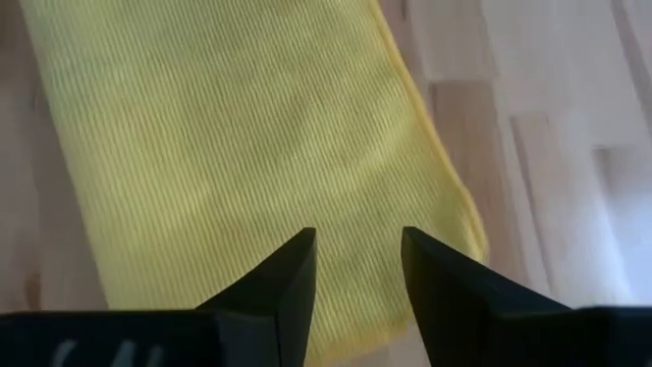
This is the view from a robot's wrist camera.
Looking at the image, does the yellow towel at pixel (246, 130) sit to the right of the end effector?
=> no
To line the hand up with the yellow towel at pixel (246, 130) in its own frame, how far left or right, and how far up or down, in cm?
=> 4.8 centimeters left, 2.6 centimeters up
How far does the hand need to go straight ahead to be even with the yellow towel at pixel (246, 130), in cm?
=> roughly 5.3 centimeters
